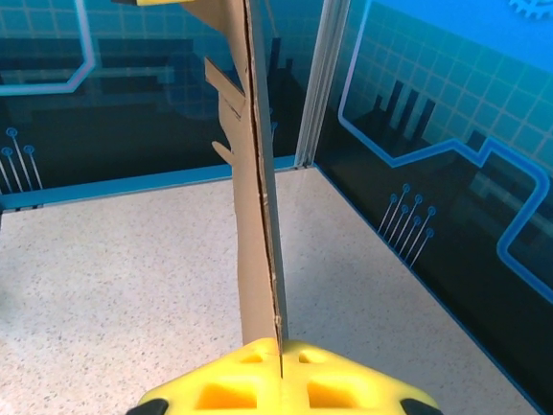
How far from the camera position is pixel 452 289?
67.8 centimetres

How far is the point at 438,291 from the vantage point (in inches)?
27.89

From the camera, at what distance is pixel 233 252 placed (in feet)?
2.343

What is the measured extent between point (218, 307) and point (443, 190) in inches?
17.41

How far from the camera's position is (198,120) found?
2.833 ft

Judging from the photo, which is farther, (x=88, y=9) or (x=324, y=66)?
(x=324, y=66)

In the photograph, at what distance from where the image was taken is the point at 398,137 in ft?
2.448

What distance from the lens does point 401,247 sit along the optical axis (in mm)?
781

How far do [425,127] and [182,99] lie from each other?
0.500m

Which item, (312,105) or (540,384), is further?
(312,105)

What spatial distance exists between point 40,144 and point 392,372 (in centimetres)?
76.9

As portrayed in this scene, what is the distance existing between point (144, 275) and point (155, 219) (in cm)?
15.0

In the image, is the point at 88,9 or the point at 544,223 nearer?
the point at 544,223

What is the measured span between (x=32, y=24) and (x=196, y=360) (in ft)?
1.991

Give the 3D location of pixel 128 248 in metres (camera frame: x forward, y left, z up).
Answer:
(0.686, 0.271, -0.076)

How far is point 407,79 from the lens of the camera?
2.308 ft

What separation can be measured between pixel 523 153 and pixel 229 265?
1.644 feet

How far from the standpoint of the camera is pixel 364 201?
0.867 meters

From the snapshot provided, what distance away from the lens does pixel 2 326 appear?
53.5 cm

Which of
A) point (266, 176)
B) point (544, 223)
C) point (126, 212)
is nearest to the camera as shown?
point (266, 176)

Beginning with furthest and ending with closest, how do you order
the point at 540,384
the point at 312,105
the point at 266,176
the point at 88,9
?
the point at 312,105 → the point at 88,9 → the point at 540,384 → the point at 266,176

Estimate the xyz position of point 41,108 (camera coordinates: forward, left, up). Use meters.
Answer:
(0.707, 0.443, 0.186)

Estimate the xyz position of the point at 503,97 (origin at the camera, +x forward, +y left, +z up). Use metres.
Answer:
(0.548, -0.333, 0.161)
